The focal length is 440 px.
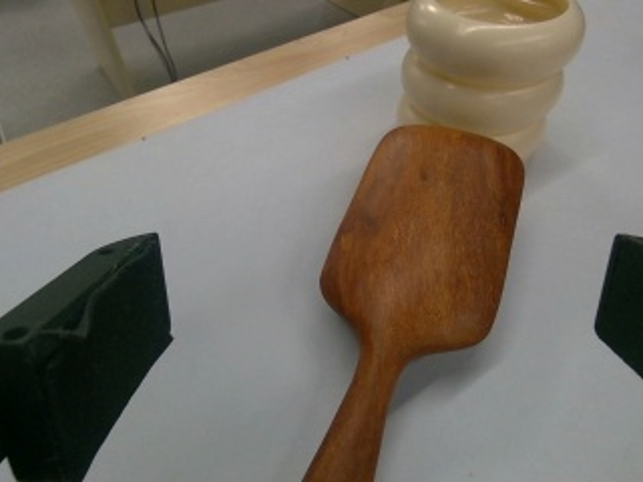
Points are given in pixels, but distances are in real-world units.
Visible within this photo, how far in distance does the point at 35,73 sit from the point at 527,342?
231.9cm

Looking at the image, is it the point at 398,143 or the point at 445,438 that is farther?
the point at 398,143

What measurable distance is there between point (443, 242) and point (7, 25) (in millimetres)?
2869

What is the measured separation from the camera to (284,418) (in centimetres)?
19.8

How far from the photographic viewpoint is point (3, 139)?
5.279 ft

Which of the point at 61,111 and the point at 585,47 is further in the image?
the point at 61,111

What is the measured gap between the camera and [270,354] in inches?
8.66

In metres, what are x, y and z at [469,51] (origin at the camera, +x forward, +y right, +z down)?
(0.239, 0.082, -0.106)

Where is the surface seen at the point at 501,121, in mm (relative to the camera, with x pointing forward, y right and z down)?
(264, 111, -73)

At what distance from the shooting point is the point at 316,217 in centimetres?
28.1

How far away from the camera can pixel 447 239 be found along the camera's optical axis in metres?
0.21

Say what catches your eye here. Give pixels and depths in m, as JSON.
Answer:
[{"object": "handle", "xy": [352, 426], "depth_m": 0.171}]

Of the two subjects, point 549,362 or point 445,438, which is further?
point 549,362

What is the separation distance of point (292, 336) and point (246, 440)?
5.4cm

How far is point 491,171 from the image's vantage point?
0.23 metres

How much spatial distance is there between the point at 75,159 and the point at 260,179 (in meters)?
0.17

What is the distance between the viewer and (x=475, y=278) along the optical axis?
0.646ft

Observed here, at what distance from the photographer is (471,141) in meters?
0.24
